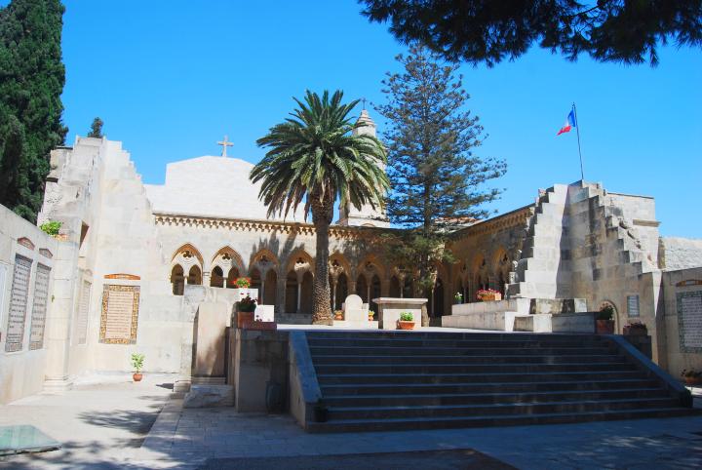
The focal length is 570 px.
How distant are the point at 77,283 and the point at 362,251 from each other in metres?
17.8

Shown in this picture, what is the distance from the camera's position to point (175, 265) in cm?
2817

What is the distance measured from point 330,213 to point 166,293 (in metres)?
8.65

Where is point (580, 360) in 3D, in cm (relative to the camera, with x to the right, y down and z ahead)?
(476, 260, 1172)

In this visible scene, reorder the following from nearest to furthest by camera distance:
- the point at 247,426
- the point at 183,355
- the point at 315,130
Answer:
the point at 247,426 → the point at 183,355 → the point at 315,130

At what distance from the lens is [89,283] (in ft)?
55.3

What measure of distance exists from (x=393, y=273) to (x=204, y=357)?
2016cm

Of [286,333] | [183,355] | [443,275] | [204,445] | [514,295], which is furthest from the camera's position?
[443,275]

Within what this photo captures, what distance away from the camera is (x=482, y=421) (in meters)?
8.83

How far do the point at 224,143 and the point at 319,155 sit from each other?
16.0m

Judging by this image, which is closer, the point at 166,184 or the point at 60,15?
the point at 60,15

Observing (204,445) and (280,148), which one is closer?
(204,445)

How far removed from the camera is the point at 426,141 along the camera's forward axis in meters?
29.2

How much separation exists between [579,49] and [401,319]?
10818 mm

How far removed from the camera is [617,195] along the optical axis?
22.0 metres

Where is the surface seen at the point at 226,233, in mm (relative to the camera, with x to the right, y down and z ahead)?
(-6327, -74, 28781)

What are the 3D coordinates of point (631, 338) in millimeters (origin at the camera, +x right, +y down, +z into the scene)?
(6220, 2304, 12547)

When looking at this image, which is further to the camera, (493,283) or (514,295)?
(493,283)

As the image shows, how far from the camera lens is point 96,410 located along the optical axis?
1059cm

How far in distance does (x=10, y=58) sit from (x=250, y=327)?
18915mm

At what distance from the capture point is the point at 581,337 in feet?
41.4

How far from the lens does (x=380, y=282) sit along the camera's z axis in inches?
1251

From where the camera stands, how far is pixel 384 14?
770 centimetres
